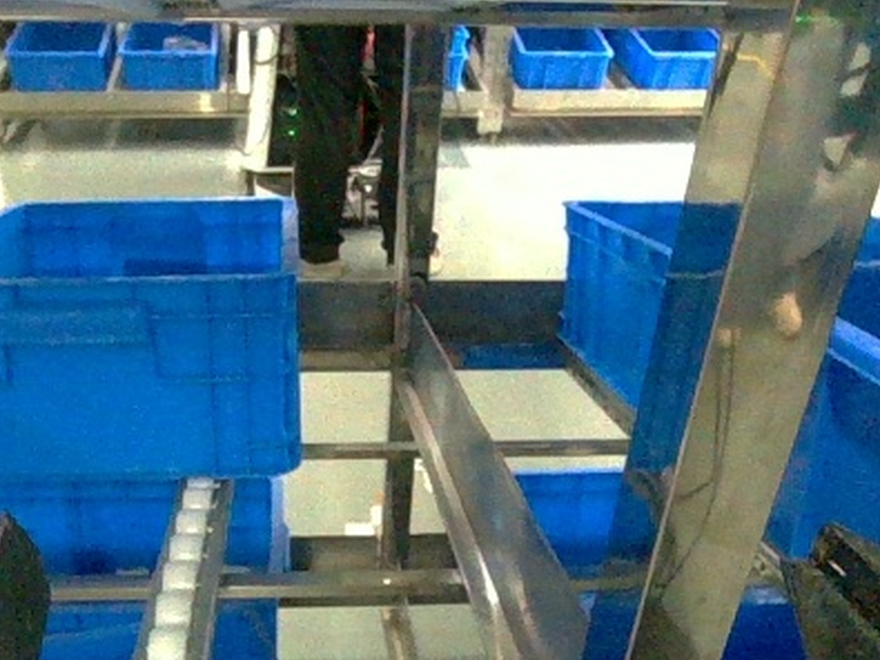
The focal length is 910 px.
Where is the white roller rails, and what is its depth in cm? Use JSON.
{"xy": [170, 614], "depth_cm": 55.5}
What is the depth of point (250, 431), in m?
0.70
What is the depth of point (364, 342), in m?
1.13
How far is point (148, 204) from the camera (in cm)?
106.2
